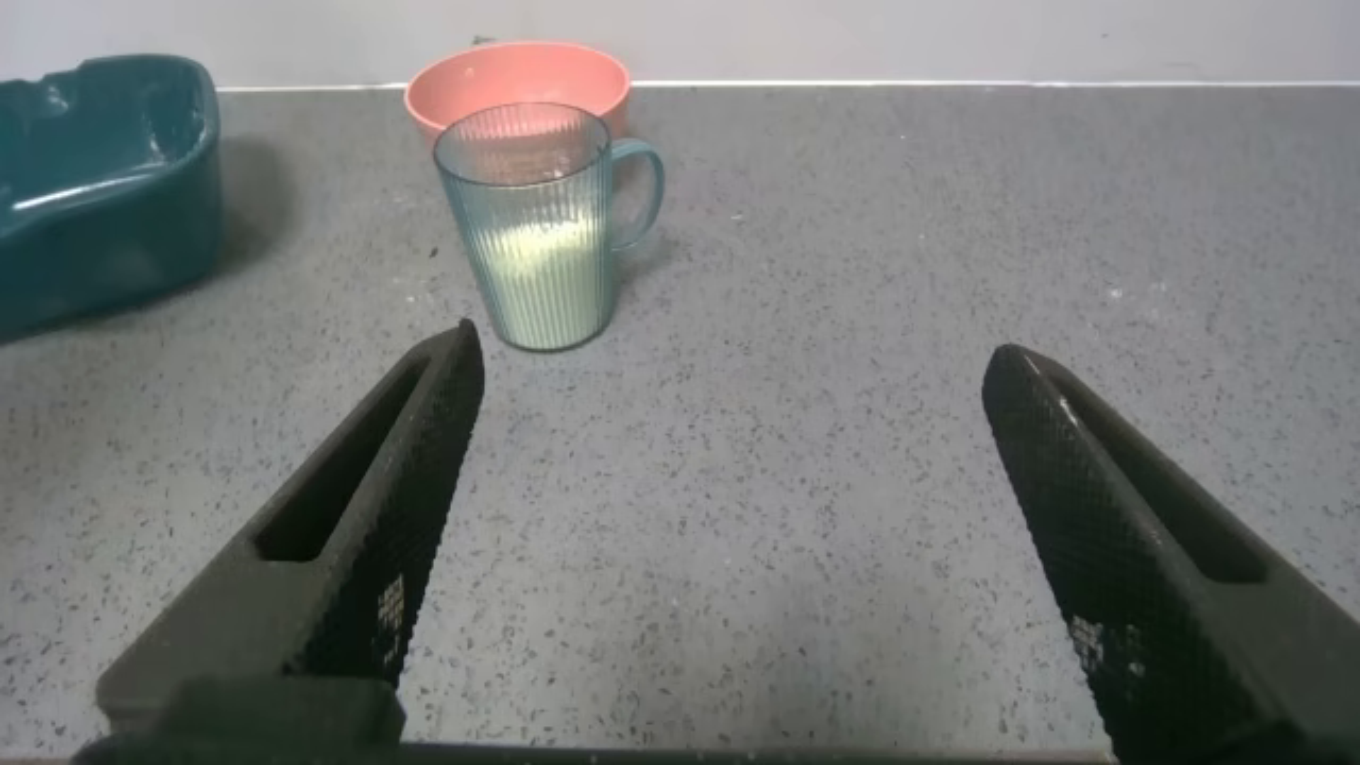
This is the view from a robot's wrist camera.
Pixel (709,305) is 0.0 cm above the work surface.
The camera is 26.8 cm above the work surface.
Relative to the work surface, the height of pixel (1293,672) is 20.2 cm.
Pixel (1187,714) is 19.2 cm above the work surface.
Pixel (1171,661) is 19.3 cm above the work surface.
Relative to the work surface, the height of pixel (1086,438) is 19.4 cm.
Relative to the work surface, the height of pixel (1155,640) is 19.2 cm.
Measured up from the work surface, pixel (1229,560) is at 19.7 cm.
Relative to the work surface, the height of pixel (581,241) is 6.9 cm.
